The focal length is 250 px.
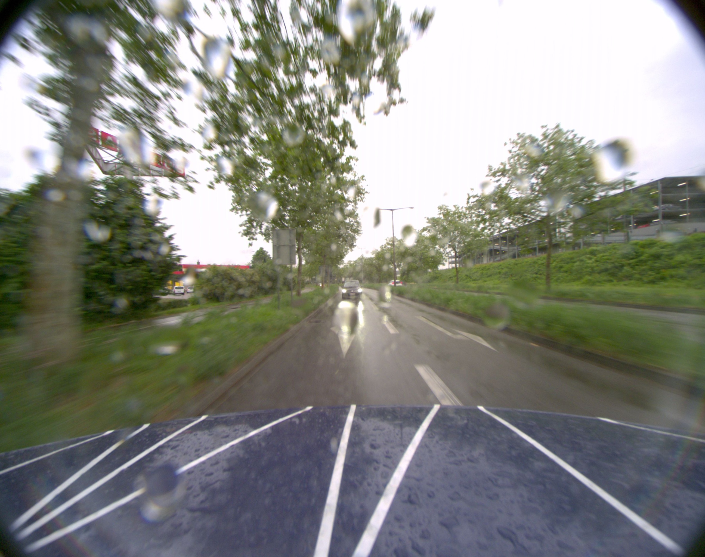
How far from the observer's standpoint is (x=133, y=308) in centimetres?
1132

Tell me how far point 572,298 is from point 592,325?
11512 millimetres

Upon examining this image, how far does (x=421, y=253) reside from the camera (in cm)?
4572

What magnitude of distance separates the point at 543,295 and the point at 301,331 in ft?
54.9

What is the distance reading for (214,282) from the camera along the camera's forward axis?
19.6 metres

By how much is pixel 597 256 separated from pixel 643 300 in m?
30.2

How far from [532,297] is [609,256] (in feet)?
78.2

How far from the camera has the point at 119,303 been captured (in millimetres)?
10114

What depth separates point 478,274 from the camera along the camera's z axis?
61.4m

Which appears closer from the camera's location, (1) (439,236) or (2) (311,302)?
(2) (311,302)

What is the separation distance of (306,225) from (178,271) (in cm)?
839

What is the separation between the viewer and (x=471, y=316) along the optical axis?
8.97 m

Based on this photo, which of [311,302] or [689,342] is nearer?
[689,342]

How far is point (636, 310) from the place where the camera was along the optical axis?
10.7m

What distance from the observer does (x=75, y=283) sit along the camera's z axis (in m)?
9.64

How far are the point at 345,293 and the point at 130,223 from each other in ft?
47.4

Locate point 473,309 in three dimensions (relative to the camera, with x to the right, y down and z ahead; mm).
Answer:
(4687, 1089, 9690)

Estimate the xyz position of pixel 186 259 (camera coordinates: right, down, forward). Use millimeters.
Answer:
(-8495, -1108, 12561)

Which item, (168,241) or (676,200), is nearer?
(168,241)

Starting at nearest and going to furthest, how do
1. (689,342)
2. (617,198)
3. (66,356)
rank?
(66,356) → (689,342) → (617,198)

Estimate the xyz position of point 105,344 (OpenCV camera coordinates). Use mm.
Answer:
(-4835, 1237, 4828)

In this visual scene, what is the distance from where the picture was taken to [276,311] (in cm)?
1239

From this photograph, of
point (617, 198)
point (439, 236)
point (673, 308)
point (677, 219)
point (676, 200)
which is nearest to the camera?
point (673, 308)
